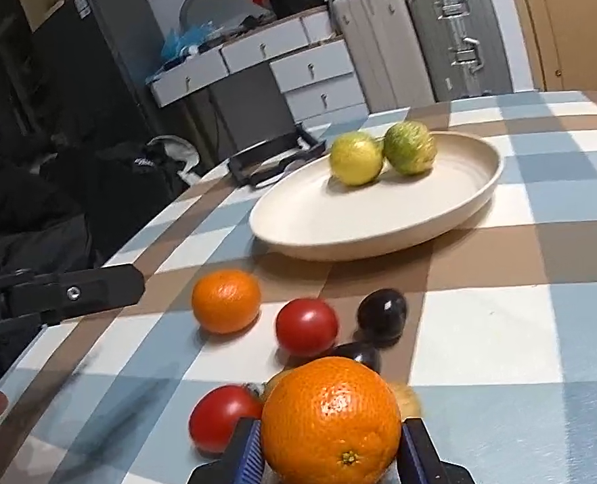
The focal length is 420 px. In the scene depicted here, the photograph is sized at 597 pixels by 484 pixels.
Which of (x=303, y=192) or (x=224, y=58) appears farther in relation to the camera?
(x=224, y=58)

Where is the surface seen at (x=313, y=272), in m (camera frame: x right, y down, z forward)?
(0.010, 0.020, 0.273)

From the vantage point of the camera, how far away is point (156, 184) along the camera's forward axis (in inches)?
36.33

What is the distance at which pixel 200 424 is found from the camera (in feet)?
0.514

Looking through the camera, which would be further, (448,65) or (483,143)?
(448,65)

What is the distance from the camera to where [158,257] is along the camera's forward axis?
42.0 centimetres

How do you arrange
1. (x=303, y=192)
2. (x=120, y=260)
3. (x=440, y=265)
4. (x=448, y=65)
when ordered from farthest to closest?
(x=448, y=65) > (x=120, y=260) > (x=303, y=192) > (x=440, y=265)

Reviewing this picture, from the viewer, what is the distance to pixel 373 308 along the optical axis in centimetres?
18.7

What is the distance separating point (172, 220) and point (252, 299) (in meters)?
0.321

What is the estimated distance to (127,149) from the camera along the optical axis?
1041mm

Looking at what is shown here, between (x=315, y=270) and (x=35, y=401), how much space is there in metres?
0.251

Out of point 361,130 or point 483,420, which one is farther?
point 361,130

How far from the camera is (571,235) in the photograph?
0.685ft

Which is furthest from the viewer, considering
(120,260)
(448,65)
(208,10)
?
(208,10)

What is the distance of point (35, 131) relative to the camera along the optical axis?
232.8 cm

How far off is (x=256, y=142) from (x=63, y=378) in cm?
232.2

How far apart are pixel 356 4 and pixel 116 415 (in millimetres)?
1782

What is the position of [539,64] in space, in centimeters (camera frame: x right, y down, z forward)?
(126.3, -105.5, 186.2)

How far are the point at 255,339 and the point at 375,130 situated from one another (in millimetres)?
395

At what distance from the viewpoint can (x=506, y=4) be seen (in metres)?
1.746

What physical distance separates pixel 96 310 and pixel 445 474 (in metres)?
0.146

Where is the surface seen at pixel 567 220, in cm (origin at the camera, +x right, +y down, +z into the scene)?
(16.8, -2.2, 22.4)

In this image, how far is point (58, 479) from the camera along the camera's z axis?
18.5 centimetres
